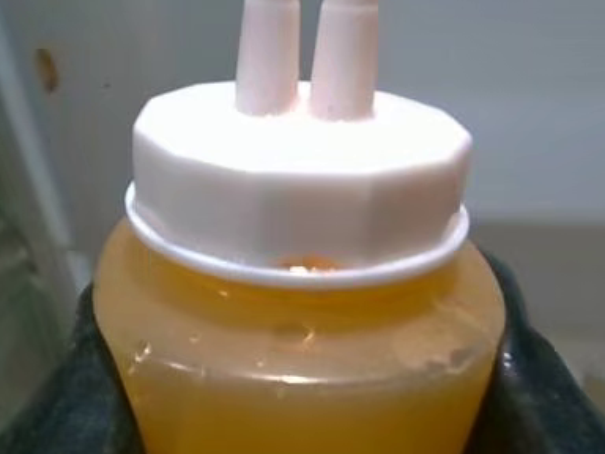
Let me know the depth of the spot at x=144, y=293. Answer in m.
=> The depth is 0.06m.
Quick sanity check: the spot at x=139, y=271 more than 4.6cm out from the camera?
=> Yep
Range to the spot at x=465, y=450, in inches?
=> About 3in.
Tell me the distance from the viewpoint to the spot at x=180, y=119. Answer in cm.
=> Somewhere near 6cm.
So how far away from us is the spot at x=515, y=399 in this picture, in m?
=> The depth is 0.06m.
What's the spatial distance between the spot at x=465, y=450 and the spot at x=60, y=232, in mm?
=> Around 317mm.
